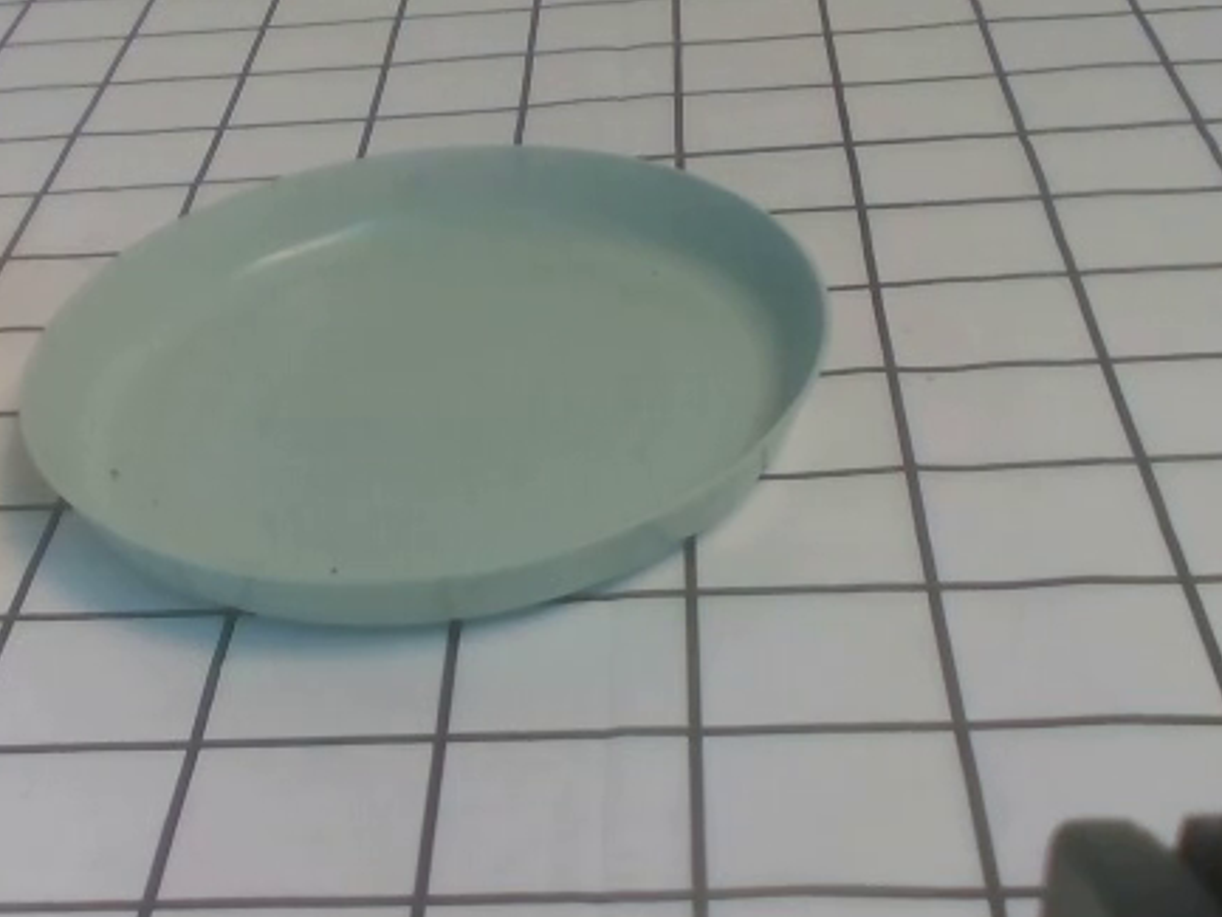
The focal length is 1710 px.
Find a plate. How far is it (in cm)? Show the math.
Position in the image: (424, 385)
Edges: (24, 434), (822, 340)
Size in the image = sqrt((822 - 24)^2 + (434 - 340)^2) = 804 px
Physical size ≈ 18.4 cm
Depth = focal length * physical size / size in the image = 1710 * 18.4 / 804 = 39.1 cm
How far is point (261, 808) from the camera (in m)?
0.318
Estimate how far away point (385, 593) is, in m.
0.342
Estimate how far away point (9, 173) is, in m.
0.539
